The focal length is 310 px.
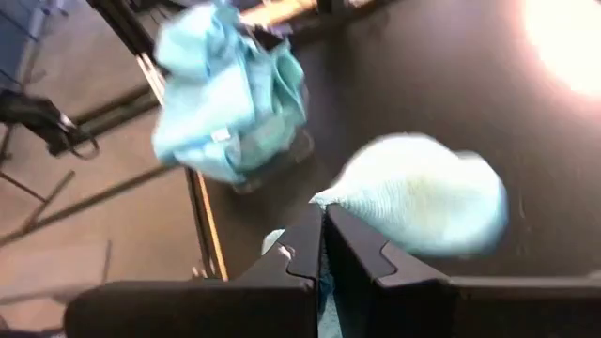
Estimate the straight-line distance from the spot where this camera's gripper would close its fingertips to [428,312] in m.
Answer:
0.069

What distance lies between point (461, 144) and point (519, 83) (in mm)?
139

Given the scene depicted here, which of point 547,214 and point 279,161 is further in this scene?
point 279,161

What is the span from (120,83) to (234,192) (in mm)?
2255

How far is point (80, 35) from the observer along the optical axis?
287.1 cm

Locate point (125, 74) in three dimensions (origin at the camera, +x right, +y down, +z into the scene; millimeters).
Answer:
(-1308, -700, 2288)

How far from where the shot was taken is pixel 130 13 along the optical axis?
18.94 inches

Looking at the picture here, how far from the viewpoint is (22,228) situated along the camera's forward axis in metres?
1.726

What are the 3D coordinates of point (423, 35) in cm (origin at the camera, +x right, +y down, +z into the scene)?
(22.4, -23.7, 54.5)

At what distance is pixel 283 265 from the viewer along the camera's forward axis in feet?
0.207

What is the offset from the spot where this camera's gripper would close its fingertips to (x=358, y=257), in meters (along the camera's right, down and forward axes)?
(0.003, 0.002, -0.041)

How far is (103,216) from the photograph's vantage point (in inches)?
63.48

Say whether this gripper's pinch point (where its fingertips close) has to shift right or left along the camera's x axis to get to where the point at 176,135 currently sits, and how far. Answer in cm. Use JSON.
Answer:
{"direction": "left", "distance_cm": 16.2}

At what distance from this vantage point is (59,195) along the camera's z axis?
5.885ft

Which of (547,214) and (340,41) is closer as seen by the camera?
(547,214)

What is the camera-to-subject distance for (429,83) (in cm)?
48.2

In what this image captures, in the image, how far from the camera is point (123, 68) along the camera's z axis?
2.346m

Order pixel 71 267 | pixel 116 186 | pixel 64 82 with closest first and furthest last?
pixel 71 267 → pixel 116 186 → pixel 64 82

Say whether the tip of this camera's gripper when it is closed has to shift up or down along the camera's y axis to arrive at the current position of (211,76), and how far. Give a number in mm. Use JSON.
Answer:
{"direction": "up", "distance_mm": 135}

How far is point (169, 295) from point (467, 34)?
24.44 inches

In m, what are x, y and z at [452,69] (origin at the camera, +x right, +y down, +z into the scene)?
(0.245, -0.158, 0.487)

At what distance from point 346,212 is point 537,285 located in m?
0.061

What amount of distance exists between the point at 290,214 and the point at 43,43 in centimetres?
381.0

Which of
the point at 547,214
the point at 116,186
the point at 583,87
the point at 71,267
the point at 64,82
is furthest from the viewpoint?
the point at 64,82

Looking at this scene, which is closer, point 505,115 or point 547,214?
point 547,214

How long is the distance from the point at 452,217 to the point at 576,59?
45.8 cm

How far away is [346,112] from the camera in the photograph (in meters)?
0.494
